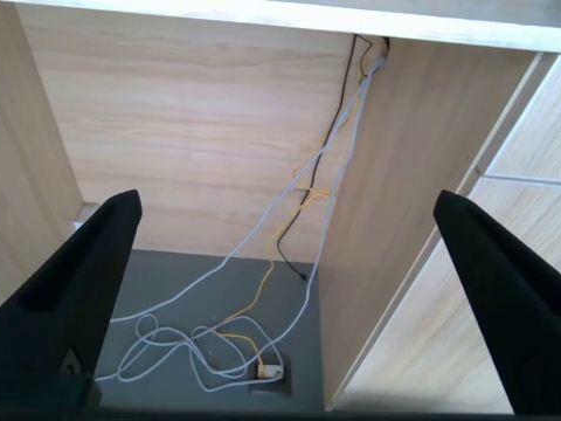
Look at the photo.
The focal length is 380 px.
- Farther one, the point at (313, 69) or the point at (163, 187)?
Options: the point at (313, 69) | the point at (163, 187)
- the point at (163, 187)
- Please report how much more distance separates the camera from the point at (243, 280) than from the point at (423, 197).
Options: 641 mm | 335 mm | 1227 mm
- 641 mm
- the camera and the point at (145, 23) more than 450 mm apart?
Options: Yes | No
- Yes
